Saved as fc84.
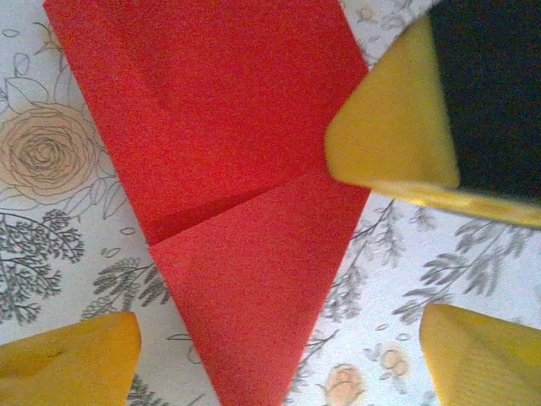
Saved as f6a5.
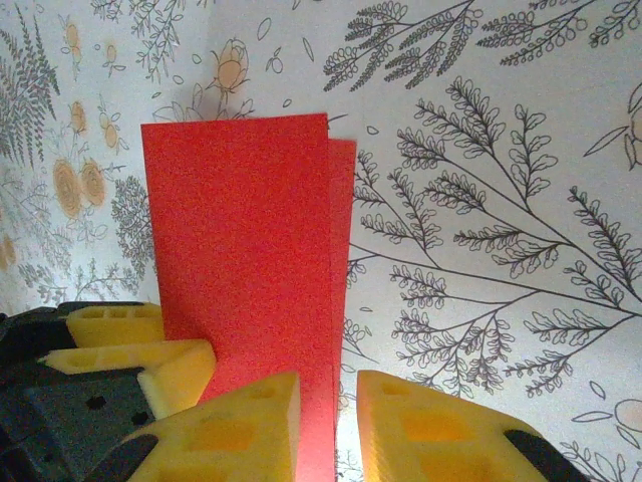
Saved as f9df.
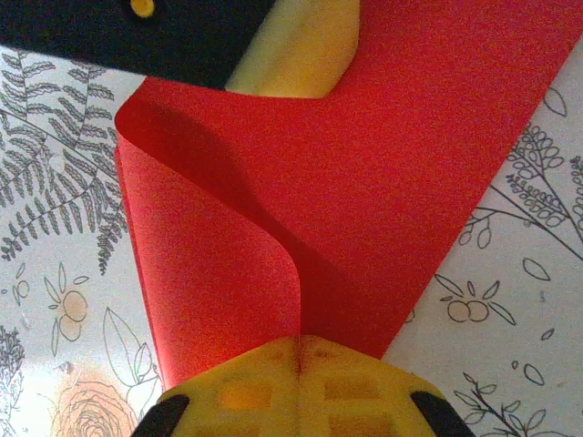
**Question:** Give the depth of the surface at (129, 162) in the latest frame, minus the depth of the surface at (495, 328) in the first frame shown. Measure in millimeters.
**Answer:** 34 millimeters

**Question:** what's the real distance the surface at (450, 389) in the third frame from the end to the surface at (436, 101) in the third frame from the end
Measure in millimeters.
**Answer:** 68 millimeters

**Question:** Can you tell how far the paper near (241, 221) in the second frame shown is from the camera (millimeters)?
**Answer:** 154 millimeters

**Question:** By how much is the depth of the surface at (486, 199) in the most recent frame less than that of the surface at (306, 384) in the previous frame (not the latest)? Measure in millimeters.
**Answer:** 79 millimeters

